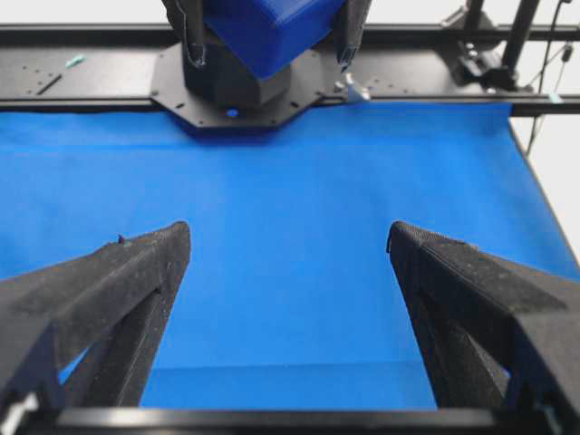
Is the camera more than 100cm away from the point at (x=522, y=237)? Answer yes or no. no
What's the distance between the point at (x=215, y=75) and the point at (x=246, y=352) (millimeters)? Roughly 302mm.
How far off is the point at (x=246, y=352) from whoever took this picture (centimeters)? Maybe 45.8cm.
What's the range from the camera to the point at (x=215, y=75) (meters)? 0.612m, roughly.
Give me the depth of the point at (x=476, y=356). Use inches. About 5.1in.
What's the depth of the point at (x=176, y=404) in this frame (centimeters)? Somewhere near 42.7cm.
